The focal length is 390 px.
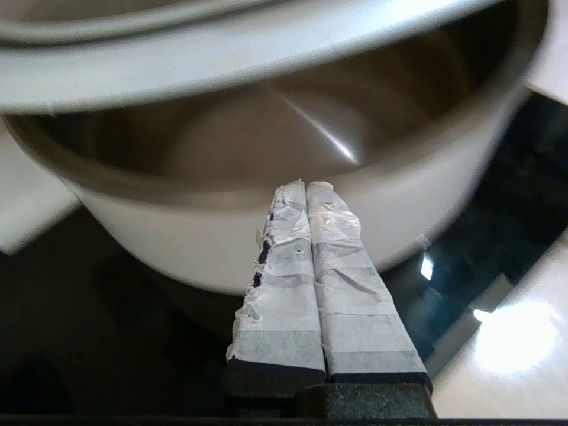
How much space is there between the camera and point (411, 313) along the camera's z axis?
233 mm

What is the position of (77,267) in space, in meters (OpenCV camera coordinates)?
(-0.143, 0.038, 0.261)

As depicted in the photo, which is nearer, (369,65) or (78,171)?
(78,171)

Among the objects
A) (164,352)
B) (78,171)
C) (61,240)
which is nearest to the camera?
(78,171)

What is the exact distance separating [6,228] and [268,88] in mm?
215

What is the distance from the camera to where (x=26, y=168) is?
208 mm

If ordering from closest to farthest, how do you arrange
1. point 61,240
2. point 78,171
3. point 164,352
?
point 78,171
point 164,352
point 61,240

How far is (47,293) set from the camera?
0.826ft

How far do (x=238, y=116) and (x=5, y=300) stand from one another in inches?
8.48

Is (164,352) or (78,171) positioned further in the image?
(164,352)

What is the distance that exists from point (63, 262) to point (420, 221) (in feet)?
0.78

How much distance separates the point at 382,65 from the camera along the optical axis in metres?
0.31

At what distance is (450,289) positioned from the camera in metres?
0.24

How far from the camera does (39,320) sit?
0.24 meters

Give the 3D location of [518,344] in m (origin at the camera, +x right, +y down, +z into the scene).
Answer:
(0.130, 0.073, 0.215)

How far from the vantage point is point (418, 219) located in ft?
0.70

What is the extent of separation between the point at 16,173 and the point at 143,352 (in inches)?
4.82

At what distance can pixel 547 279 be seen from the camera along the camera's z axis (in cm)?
23.4

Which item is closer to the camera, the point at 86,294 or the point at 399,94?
the point at 86,294

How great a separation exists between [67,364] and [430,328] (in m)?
0.21

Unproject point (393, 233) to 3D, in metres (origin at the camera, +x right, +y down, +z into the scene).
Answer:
(0.059, 0.011, 0.211)

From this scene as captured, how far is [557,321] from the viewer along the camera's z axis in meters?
0.22

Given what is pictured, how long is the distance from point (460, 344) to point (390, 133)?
162mm
